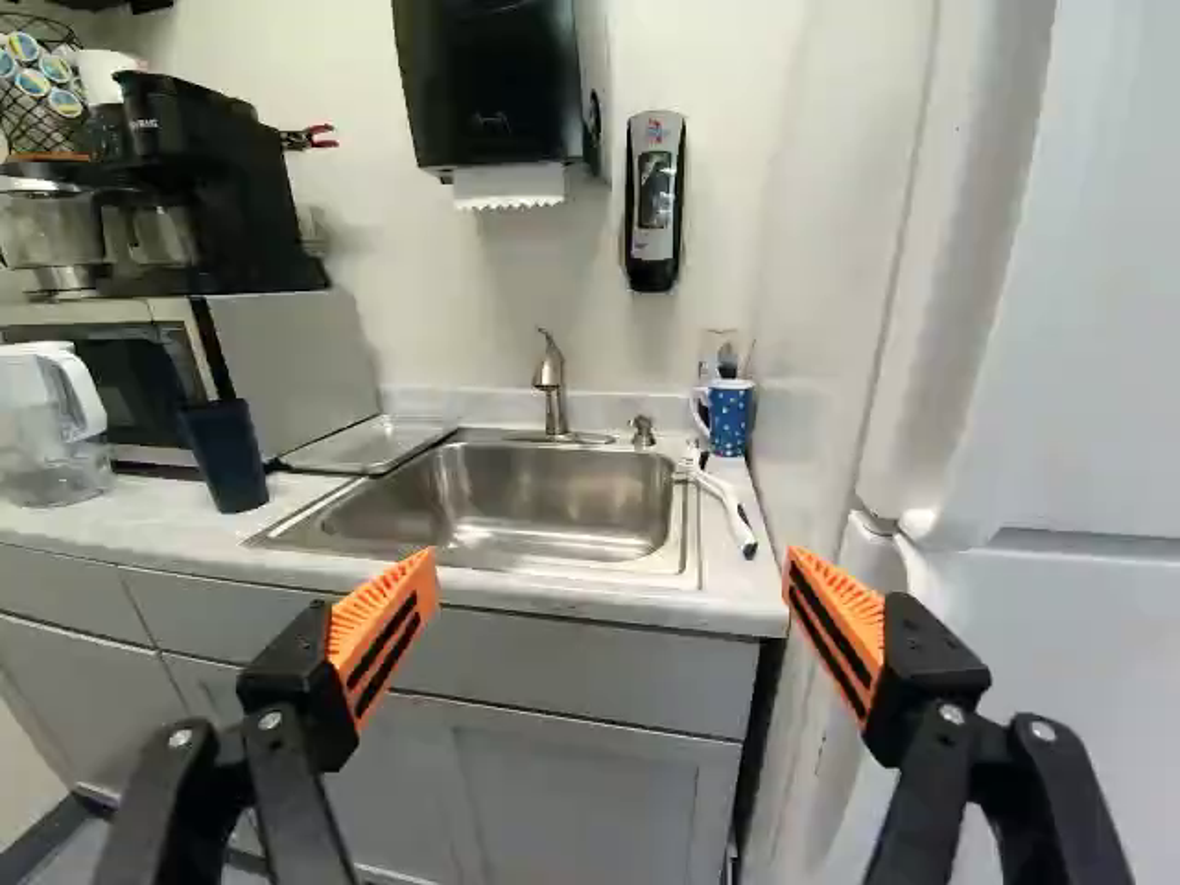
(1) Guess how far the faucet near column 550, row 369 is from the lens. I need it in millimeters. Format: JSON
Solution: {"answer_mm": 951}
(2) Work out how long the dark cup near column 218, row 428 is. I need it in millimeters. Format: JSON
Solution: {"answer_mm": 168}
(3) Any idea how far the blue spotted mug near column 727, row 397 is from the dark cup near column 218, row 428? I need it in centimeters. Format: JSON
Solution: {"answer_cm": 81.4}
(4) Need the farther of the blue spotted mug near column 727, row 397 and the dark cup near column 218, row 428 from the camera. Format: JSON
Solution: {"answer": "blue spotted mug"}
